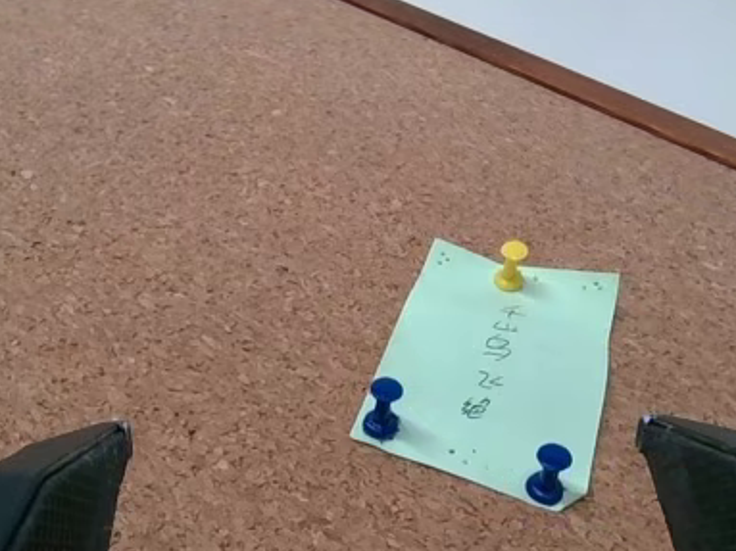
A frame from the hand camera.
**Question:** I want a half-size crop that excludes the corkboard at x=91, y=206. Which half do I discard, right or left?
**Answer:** left

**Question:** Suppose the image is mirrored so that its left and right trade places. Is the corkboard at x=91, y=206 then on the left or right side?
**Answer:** right

